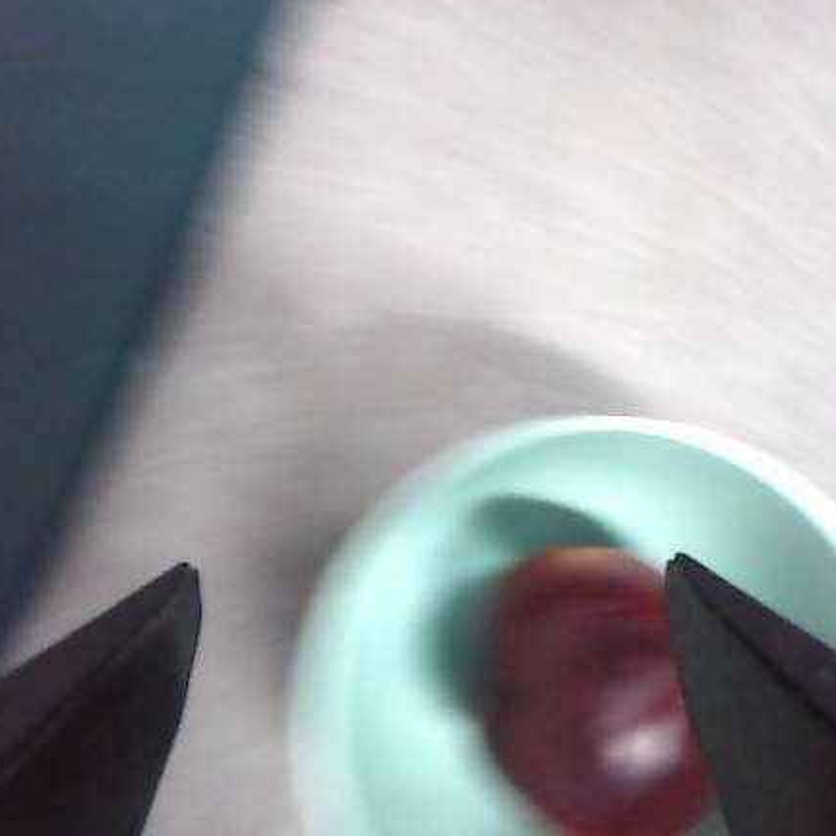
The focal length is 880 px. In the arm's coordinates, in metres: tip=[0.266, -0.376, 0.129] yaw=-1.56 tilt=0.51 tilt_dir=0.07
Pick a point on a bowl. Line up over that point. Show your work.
Bowl: at (446, 537)
Spot straight below the gripper: (455, 548)
Error right in the image ≈ -0.003 m
Error up in the image ≈ 0.002 m
Image right, in the arm's axes = (cos(yaw), sin(yaw)) = (cos(-1.56), sin(-1.56)) = (0.011, -1.000)
Image up, in the arm's axes = (-sin(yaw), cos(yaw)) = (1.000, 0.011)
Move = error right × image right + error up × image up = -0.003 × (0.011, -1.000) + 0.002 × (1.000, 0.011) = (0.002, 0.003) m
Goal = tip + move = (0.266, -0.376) + (0.002, 0.003) = (0.268, -0.373) m
Distance to move = √(0.002² + 0.003²) = 0.004 m
Lined up before moving (within 0.02 m)? 0.004 < 0.02, so yes
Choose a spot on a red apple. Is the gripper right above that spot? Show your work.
Red apple: at (583, 705)
Spot straight below the gripper: (455, 548)
Error right in the image ≈ 0.024 m
Error up in the image ≈ -0.026 m
Image right, in the arm's axes = (cos(yaw), sin(yaw)) = (cos(-1.56), sin(-1.56)) = (0.011, -1.000)
Image up, in the arm's axes = (-sin(yaw), cos(yaw)) = (1.000, 0.011)
Move = error right × image right + error up × image up = 0.024 × (0.011, -1.000) + (-0.026) × (1.000, 0.011) = (-0.026, -0.024) m
Goal = tip + move = (0.266, -0.376) + (-0.026, -0.024) = (0.240, -0.400) m
Distance to move = √((-0.026)² + (-0.024)²) = 0.035 m
Lined up (within 0.02 m)? 0.035 ≥ 0.02, so no
